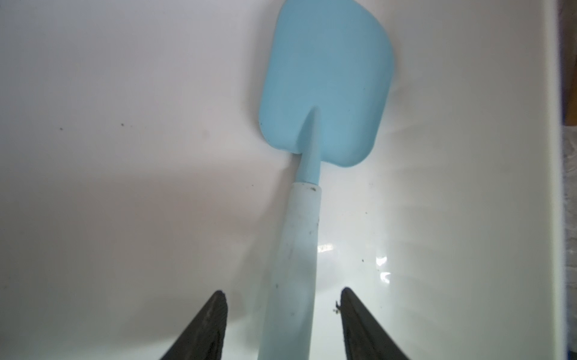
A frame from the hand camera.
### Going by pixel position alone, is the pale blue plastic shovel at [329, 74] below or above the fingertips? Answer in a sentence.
In the shot, the pale blue plastic shovel at [329, 74] is above the fingertips.

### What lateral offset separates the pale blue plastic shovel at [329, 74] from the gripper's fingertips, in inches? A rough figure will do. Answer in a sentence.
The lateral offset of the pale blue plastic shovel at [329, 74] from the gripper fingertips is 1 inch right.

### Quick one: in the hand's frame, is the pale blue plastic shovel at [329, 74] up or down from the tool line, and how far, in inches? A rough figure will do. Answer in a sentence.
According to the wrist camera, the pale blue plastic shovel at [329, 74] sits relative to the claw's center line at 3 inches up.

